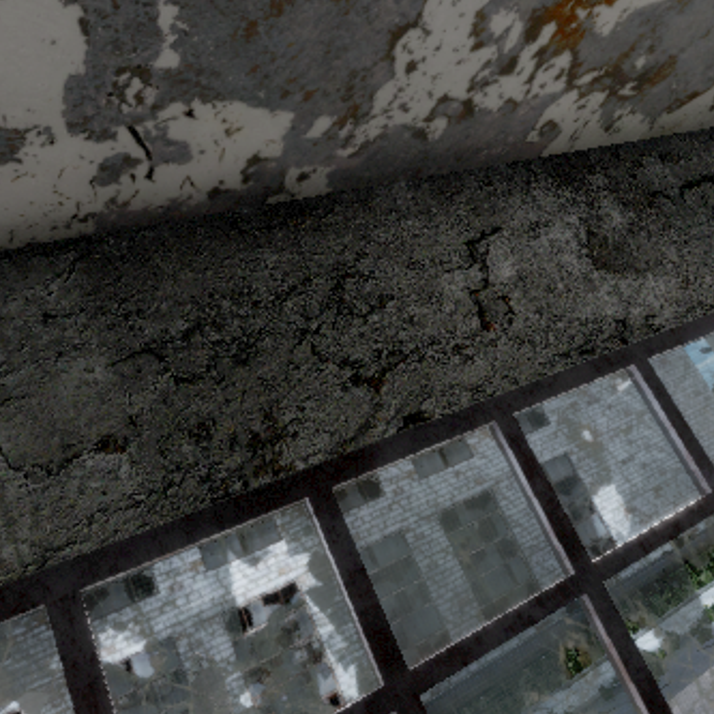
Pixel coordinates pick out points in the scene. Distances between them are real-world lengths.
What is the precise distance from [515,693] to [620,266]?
20603 millimetres

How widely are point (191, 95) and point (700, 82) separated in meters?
4.42

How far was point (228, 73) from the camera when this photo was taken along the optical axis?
11.8 feet

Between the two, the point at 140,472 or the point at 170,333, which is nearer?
the point at 140,472

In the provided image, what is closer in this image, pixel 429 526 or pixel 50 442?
pixel 50 442

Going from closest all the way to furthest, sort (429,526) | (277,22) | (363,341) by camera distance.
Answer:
(277,22), (363,341), (429,526)

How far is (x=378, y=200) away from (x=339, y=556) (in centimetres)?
252

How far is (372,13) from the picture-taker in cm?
357

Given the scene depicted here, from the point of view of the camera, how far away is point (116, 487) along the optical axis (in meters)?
3.77

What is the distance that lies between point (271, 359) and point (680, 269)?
352 centimetres

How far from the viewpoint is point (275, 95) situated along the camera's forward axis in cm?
386

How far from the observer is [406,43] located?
385 centimetres

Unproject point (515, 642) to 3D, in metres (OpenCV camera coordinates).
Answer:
(6.47, 11.31, 27.36)

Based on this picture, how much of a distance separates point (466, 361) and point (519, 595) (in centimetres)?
3942

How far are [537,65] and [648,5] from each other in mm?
867

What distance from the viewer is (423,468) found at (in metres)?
44.6

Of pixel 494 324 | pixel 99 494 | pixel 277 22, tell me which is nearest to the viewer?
pixel 277 22

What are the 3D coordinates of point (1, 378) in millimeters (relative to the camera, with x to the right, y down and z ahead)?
(-1806, 95, 3892)

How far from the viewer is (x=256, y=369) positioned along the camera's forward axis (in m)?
4.21

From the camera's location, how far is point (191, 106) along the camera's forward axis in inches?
146

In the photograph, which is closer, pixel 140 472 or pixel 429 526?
pixel 140 472

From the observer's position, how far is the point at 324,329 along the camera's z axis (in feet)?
14.5

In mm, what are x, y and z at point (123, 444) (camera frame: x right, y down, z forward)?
(-1192, 449, 3867)
